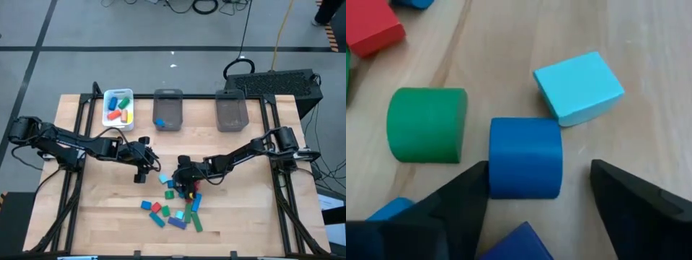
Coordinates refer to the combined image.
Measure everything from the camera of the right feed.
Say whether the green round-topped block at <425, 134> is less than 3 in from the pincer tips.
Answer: yes
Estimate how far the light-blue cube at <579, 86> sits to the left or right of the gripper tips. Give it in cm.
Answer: For the light-blue cube at <579, 86>: 1.9 cm to the right.
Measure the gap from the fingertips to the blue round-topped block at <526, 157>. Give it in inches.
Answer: About 0.8 in straight-line.
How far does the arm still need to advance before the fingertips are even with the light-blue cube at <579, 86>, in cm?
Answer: Roughly 1.5 cm.
